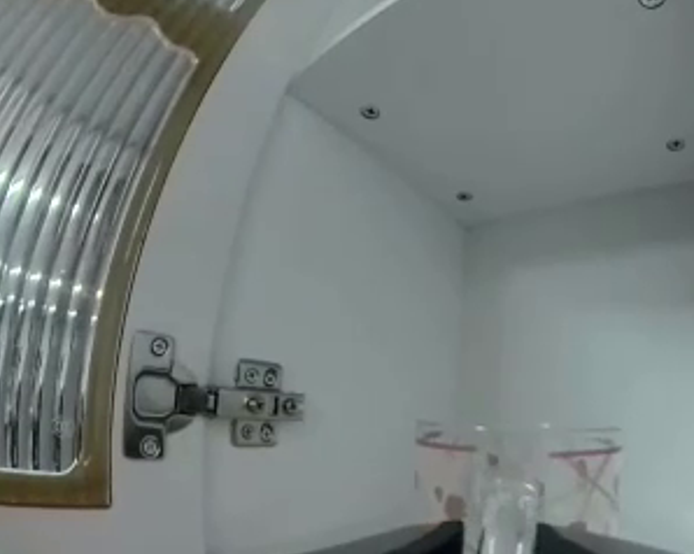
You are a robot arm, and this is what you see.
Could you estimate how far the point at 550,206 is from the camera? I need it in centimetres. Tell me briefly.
The depth of the point at 550,206 is 31.7 cm.
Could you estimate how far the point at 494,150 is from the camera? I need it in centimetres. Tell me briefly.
The depth of the point at 494,150 is 27.6 cm.
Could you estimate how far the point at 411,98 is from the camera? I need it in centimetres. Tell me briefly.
The depth of the point at 411,98 is 25.4 cm.
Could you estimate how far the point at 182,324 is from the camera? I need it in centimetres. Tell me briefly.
The depth of the point at 182,324 is 19.8 cm.
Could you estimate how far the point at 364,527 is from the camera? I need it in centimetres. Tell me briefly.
The depth of the point at 364,527 is 23.0 cm.
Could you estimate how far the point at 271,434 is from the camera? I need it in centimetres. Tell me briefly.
The depth of the point at 271,434 is 21.1 cm.
